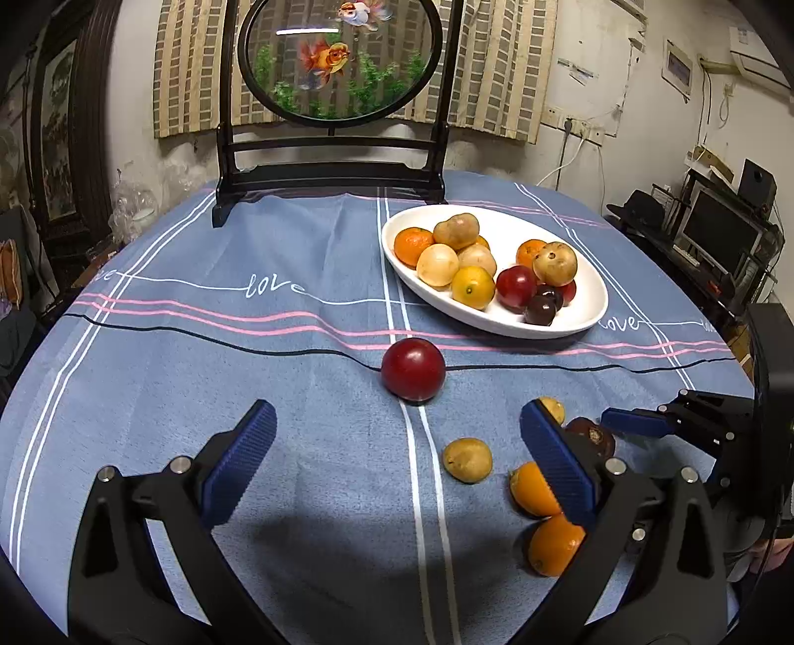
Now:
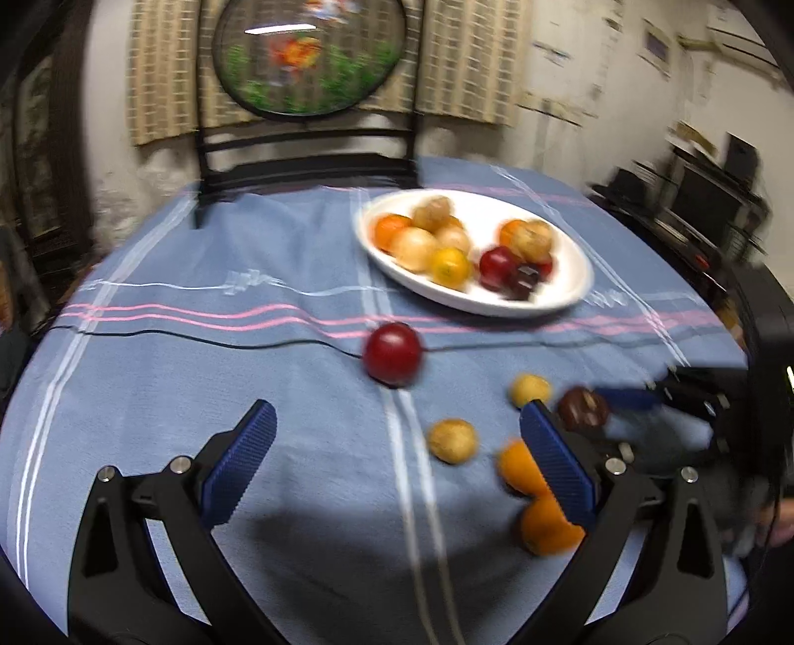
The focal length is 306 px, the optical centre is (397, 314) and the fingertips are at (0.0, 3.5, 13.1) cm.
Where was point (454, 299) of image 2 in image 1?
[475, 318]
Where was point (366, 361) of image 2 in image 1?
[385, 375]
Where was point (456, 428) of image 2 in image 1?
[472, 448]
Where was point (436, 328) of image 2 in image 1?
[456, 346]
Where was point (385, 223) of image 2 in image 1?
[408, 236]
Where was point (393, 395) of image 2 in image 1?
[410, 411]
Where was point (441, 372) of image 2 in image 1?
[459, 390]
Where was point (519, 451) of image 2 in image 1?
[531, 471]
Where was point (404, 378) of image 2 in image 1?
[422, 394]
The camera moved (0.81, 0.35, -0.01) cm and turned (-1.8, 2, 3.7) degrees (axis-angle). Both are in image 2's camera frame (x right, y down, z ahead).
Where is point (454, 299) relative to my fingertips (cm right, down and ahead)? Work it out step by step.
In image 1: (475, 318)
Lens distortion: too large to triangulate
Depth ≈ 22.6 cm
Right of the camera = (x - centre x) * depth / focal length = (454 - 397) * 22.6 / 306 = 4.2 cm
Down from the camera = (y - centre y) * depth / focal length = (299 - 314) * 22.6 / 306 = -1.1 cm
From the fingertips = (right, down, depth) - fingertips = (4.2, -1.1, 22.6) - (0.0, 3.5, 13.1) = (4.2, -4.6, 9.5) cm
Between the fingers? no
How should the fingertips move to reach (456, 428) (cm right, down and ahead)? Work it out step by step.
In image 1: (472, 448)
Lens distortion: too large to triangulate
Depth ≈ 15.2 cm
Right of the camera ≈ 3.2 cm
Down from the camera ≈ 6.1 cm
From the fingertips = (right, down, depth) - fingertips = (3.2, 6.1, 15.2) - (0.0, 3.5, 13.1) = (3.2, 2.6, 2.1) cm
Between the fingers? no
